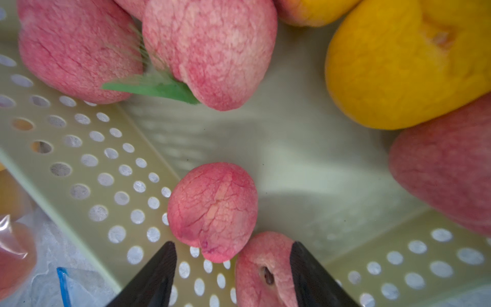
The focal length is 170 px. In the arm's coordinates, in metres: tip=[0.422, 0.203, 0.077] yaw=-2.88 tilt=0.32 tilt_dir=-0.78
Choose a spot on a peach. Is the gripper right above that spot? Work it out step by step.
Peach: pixel (212, 210)
Spot straight below the gripper: (238, 239)
Offset right in the picture ≈ -0.016 m
Offset up in the picture ≈ 0.018 m
Picture right, in the arm's axes = (cos(yaw), sin(yaw)) = (cos(-2.88), sin(-2.88)) = (-0.966, -0.259)
Picture up, in the arm's axes = (-sin(yaw), cos(yaw)) = (0.259, -0.966)
Move = offset right × picture right + offset up × picture up = -0.016 × (-0.966, -0.259) + 0.018 × (0.259, -0.966) = (0.020, -0.013) m
Goal = tip + move = (0.422, 0.203) + (0.020, -0.013) = (0.442, 0.190) m
Distance to move = √(0.020² + (-0.013)²) = 0.024 m
Lined up (within 0.02 m)? 0.024 ≥ 0.02, so no
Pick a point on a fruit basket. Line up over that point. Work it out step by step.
Fruit basket: pixel (99, 162)
Spot straight below the gripper: (238, 239)
Offset right in the picture ≈ -0.094 m
Offset up in the picture ≈ 0.040 m
Picture right, in the arm's axes = (cos(yaw), sin(yaw)) = (cos(-2.88), sin(-2.88)) = (-0.966, -0.259)
Picture up, in the arm's axes = (-sin(yaw), cos(yaw)) = (0.259, -0.966)
Move = offset right × picture right + offset up × picture up = -0.094 × (-0.966, -0.259) + 0.040 × (0.259, -0.966) = (0.101, -0.014) m
Goal = tip + move = (0.422, 0.203) + (0.101, -0.014) = (0.523, 0.189) m
Distance to move = √(0.101² + (-0.014)²) = 0.102 m
Lined up before moving (within 0.02 m)? 0.102 ≥ 0.02, so no
